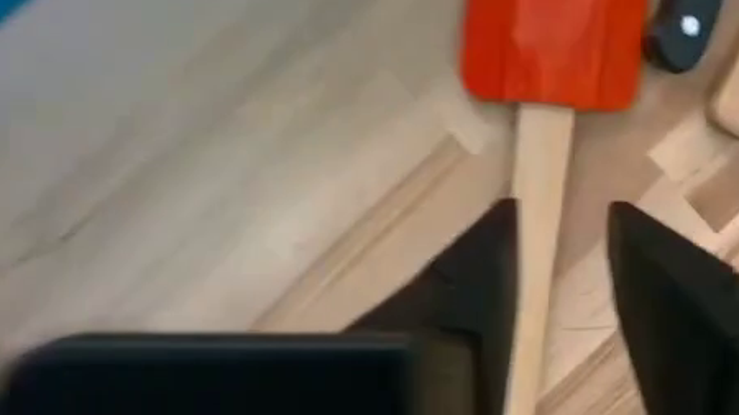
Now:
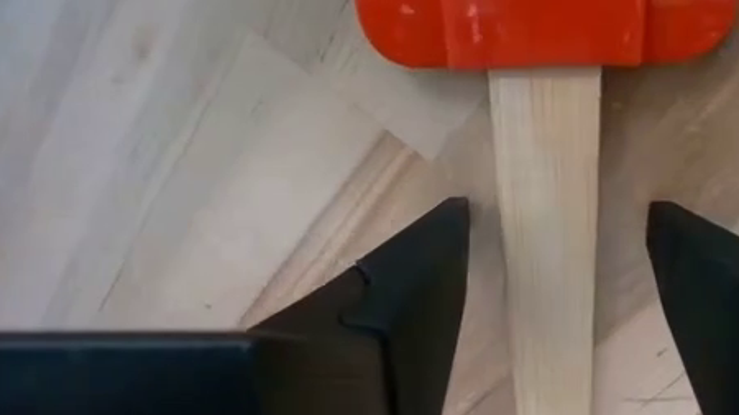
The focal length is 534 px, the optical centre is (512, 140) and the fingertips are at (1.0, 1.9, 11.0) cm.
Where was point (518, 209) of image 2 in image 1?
[523, 186]
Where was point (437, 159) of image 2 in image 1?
[477, 156]
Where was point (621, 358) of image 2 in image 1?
[562, 297]
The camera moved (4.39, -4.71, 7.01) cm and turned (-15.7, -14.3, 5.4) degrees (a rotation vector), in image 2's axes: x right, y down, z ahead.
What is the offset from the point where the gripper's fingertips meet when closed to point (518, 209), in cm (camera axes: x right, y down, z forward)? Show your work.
In image 1: (523, 186)
Lens distortion: small
Without the rotation = (523, 186) rotated by (15.7, 14.3, -5.4) degrees = (659, 29)
Disparity in y = 29 − 209 = -180 px
Pixels from centre = 29 − 140 = -111 px
Depth = (focal length × move down − pixels from centre × move ahead) / disparity = (534 × (-4.71) − (-111) × 7.01) / (-180) = (-2515.14 − (-778.11)) / (-180) = -1737.03 / (-180) = 9.7 cm
Right of the camera = (x − centre x) × depth / focal length = (518 − 512) × 9.7 / 534 = 0.1 cm
Down from the camera = (y − centre y) × depth / focal length = (209 − 140) × 9.7 / 534 = 1.3 cm
Offset = (right, down, depth) − fingertips = (0.1, 1.3, 9.7) − (1.0, 1.9, 11.0) = (-0.9, -0.6, -1.3) cm
Between the fingers? maybe
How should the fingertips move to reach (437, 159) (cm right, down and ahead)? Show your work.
In image 1: (477, 156)
Lens distortion: small
Without the rotation = (477, 156) rotated by (15.7, 14.3, -5.4) degrees = (608, 2)
Disparity in x = 608 − 437 = 171 px
Pixels from centre = 608 − 512 = 96 px
Depth = (focal length × move right − pixels from centre × move ahead) / disparity = (534 × 4.39 − 96 × 7.01) / 171 = (2344.26 − 672.96) / 171 = 1671.3 / 171 = 9.8 cm
Right of the camera = (x − centre x) × depth / focal length = (437 − 512) × 9.8 / 534 = -1.4 cm
Down from the camera = (y − centre y) × depth / focal length = (159 − 140) × 9.8 / 534 = 0.3 cm
Offset = (right, down, depth) − fingertips = (-1.4, 0.3, 9.8) − (1.0, 1.9, 11.0) = (-2.4, -1.6, -1.2) cm
Between the fingers? no
